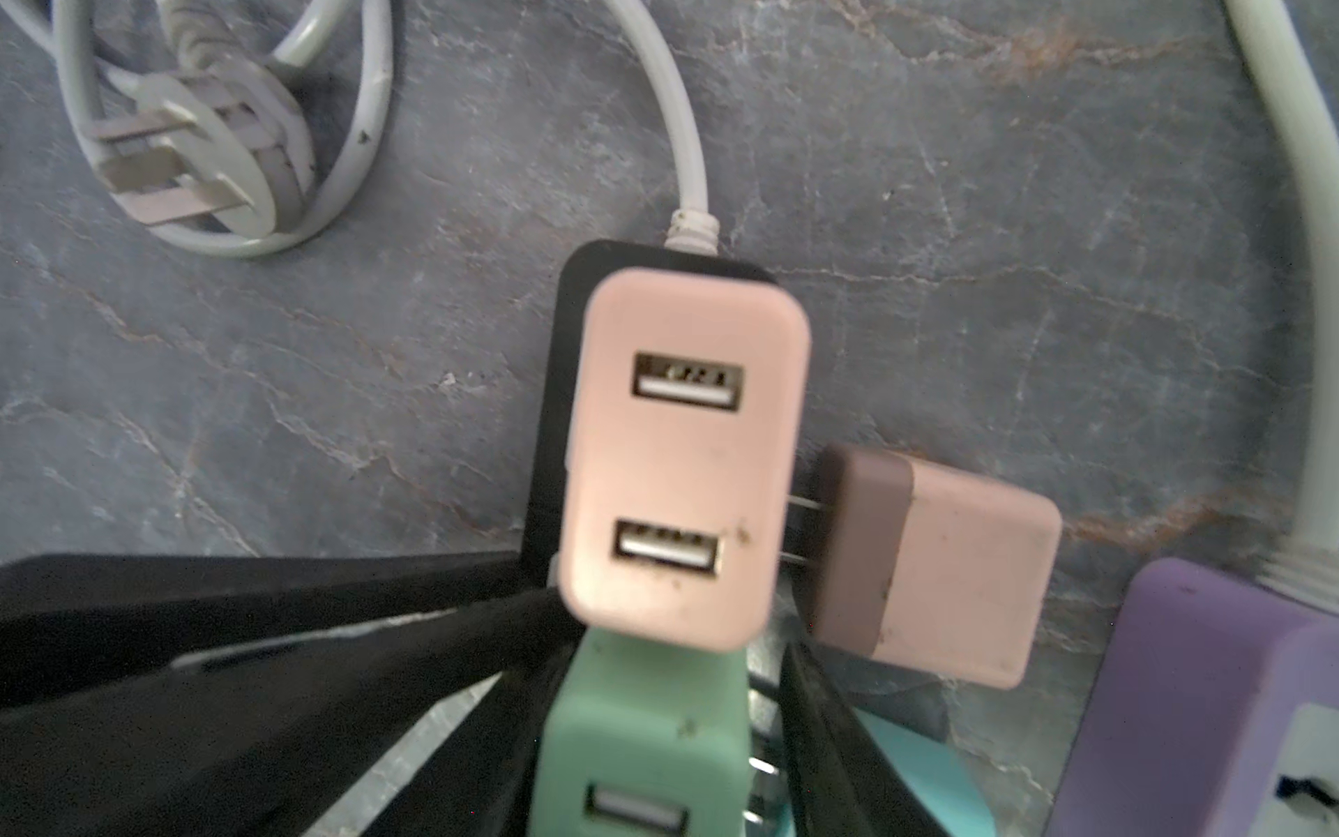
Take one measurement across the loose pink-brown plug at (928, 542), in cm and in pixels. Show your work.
Actual size ≈ 4.2 cm
Edges: (897, 667), (948, 467)
Size in the image = √((948 − 897)² + (667 − 467)²) = 206 px
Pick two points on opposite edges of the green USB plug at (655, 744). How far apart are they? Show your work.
Actual size ≈ 2.7 cm
Edges: (542, 729), (748, 757)
Size in the image = √((748 − 542)² + (757 − 729)²) = 208 px
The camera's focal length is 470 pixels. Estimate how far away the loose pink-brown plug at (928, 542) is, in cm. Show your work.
Distance from the camera = focal length × actual size / size in the image = 470 × 4.2 / 206 = 9.6 cm
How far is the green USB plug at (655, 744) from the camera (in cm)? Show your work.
Distance from the camera = focal length × actual size / size in the image = 470 × 2.7 / 208 = 6.1 cm
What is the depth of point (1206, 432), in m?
0.115
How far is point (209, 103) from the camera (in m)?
0.104
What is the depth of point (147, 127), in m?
0.102
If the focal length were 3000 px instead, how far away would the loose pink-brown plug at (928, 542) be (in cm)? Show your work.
Distance from the camera = focal length × actual size / size in the image = 3000 × 4.2 / 206 = 61.2 cm
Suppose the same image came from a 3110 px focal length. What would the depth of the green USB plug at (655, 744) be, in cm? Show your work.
Distance from the camera = focal length × actual size / size in the image = 3110 × 2.7 / 208 = 40.4 cm
